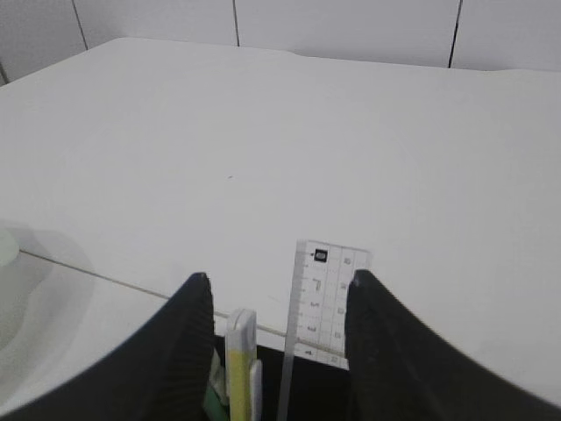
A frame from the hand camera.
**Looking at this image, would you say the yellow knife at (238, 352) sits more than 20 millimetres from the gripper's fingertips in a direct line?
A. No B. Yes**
B

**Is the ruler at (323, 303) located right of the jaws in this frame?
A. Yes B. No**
A

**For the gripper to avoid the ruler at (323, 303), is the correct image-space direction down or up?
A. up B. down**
A

